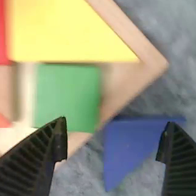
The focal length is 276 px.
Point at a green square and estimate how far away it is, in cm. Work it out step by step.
Location: (67, 96)
Endpoints: (34, 95), (99, 99)
Size in pixels = √((99 - 34)² + (99 - 95)²) = 65 px
True size ≈ 3.7 cm
Distance from the camera = focal length × true size / size in pixels = 276 × 3.7 / 65 = 15.7 cm
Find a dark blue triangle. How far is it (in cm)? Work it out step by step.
Location: (130, 142)
Endpoints: (114, 119), (147, 157)
Size in pixels = √((147 - 114)² + (157 - 119)²) = 50 px
True size ≈ 3.3 cm
Distance from the camera = focal length × true size / size in pixels = 276 × 3.3 / 50 = 18.2 cm
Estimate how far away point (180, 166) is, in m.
0.096
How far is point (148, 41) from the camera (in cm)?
15.4
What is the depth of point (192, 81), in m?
0.171
